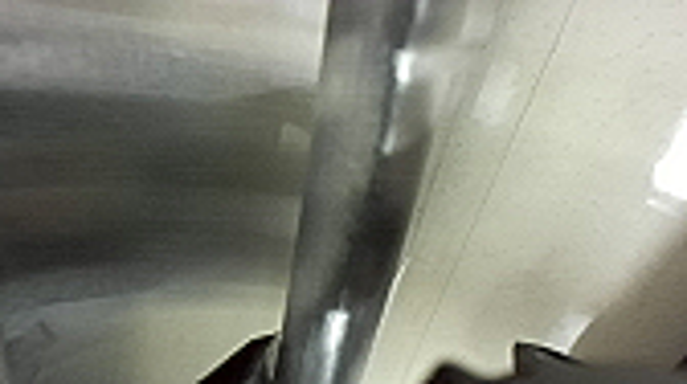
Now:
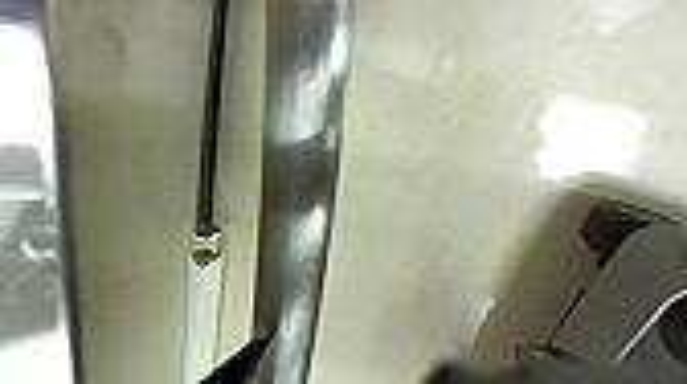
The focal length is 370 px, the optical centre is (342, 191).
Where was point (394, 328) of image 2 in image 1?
[516, 303]
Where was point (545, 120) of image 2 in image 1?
out of view
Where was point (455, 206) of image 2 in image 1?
[612, 195]
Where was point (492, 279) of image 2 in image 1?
[636, 272]
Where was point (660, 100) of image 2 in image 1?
out of view
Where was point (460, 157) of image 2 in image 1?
[628, 148]
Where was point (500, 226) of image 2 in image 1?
[658, 222]
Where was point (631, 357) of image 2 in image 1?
out of view
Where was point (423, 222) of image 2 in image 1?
[571, 207]
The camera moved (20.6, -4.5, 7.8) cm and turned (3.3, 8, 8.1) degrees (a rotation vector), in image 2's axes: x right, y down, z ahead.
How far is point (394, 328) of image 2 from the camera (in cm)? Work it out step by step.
Match in image 1: (516, 303)
Lens distortion: small
Without the rotation = (516, 303) rotated by (-3.3, -8, -8.1) degrees = (474, 298)
Disparity in x = 474 - 394 = 80 px
Pixels from centre = 474 - 342 = 132 px
Depth = (focal length · move right - pixels from centre · move ahead) / disparity = (370 · 20.6 - 132 · 7.8) / 80 = (7622 - 1029.6) / 80 = 6592.4 / 80 = 82.4 cm
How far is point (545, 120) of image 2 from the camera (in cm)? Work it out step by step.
Match in image 1: out of view, so can't triangulate
Estimated depth ≈ 64.5 cm
